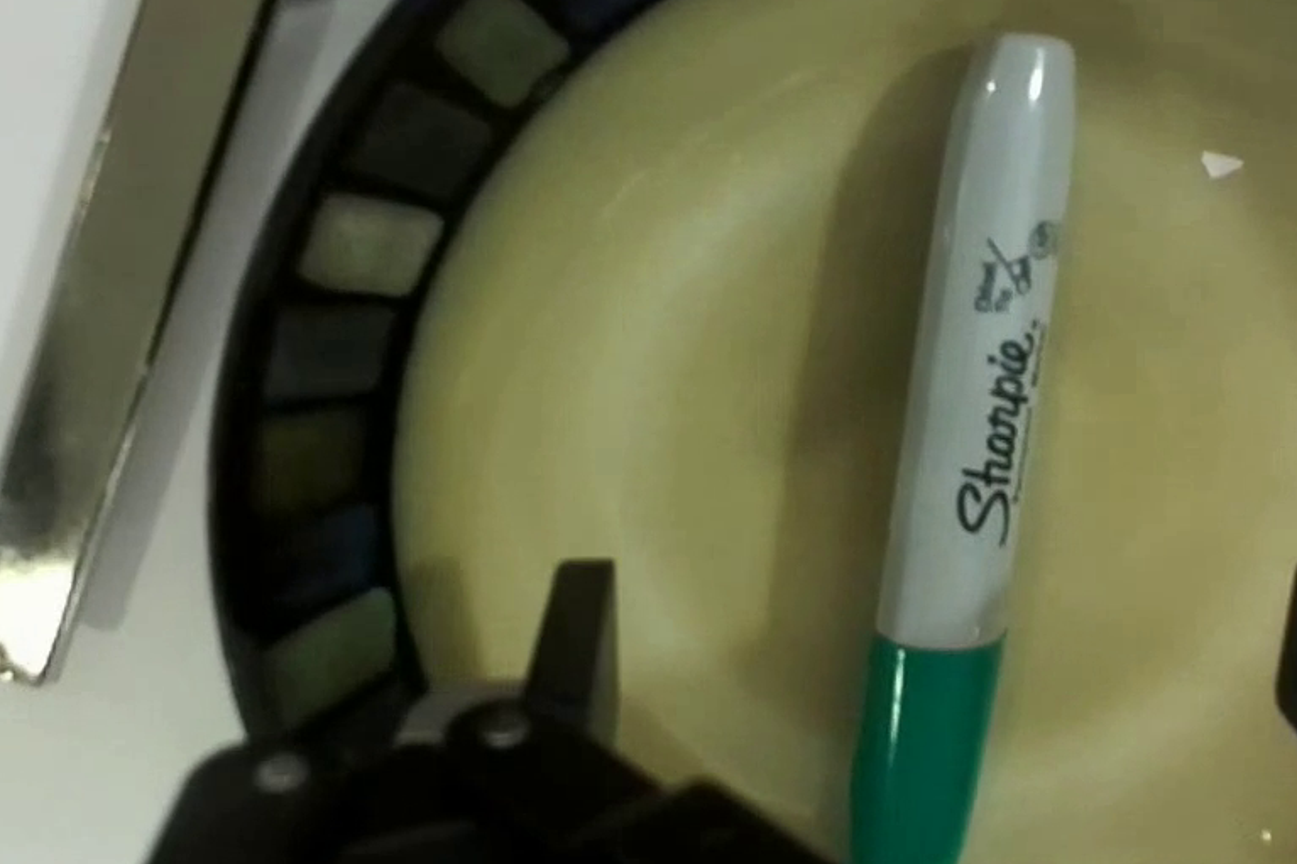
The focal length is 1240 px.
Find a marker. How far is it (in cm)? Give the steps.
Pixel: (968, 462)
Edge pixels: (898, 454), (1022, 473)
Size in pixels = sqrt((1022 - 898)^2 + (473 - 454)^2) = 125 px
Actual size ≈ 1.7 cm
Distance = focal length * actual size / size in pixels = 1240 * 1.7 / 125 = 16.9 cm
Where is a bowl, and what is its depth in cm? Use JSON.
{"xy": [619, 327], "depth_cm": 17.6}
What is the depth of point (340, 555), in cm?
15.2
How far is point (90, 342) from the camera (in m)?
0.180
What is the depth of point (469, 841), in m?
0.112
